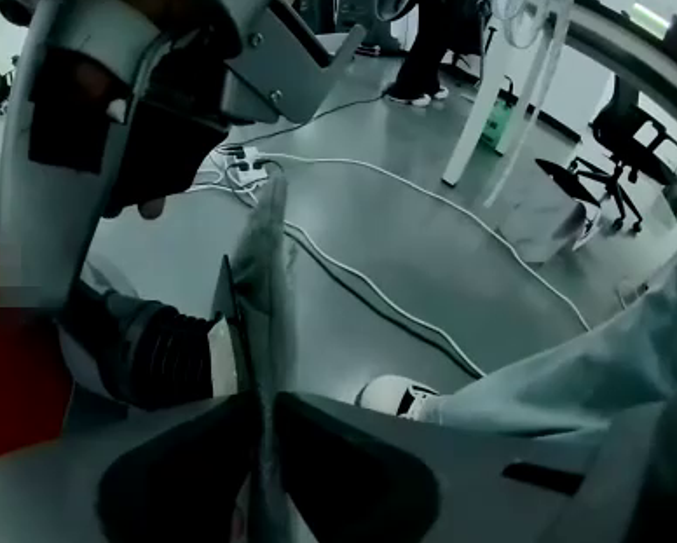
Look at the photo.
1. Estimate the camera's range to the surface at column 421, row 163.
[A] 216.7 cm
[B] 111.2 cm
[B] 111.2 cm
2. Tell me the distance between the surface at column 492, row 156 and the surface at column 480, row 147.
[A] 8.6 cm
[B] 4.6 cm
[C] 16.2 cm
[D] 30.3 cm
[A] 8.6 cm
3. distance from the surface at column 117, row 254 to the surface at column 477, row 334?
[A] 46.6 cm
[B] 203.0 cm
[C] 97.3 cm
[C] 97.3 cm
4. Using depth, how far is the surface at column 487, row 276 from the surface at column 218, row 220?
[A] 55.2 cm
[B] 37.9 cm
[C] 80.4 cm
[C] 80.4 cm
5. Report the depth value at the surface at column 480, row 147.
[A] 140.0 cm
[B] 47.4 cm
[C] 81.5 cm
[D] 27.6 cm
[A] 140.0 cm
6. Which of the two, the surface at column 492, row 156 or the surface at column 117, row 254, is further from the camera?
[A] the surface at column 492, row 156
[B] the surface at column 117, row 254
[A] the surface at column 492, row 156
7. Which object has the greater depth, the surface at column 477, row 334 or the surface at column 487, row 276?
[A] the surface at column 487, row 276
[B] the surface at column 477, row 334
[A] the surface at column 487, row 276
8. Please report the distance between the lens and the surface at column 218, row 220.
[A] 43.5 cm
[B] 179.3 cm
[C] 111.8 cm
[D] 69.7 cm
[D] 69.7 cm
